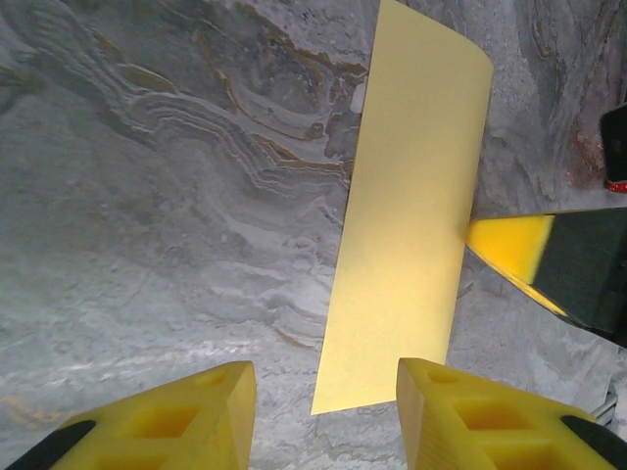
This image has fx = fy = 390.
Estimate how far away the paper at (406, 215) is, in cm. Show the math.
Real span: about 20.5 cm
Edge pixels: (375, 402), (439, 24)
Apparent span = sqrt((439 - 375)^2 + (402 - 24)^2) = 383 px
Depth = focal length * real span / apparent span = 390 * 20.5 / 383 = 20.9 cm
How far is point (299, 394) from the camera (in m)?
0.181
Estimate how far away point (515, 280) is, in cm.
19.9
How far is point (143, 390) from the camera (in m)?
0.134
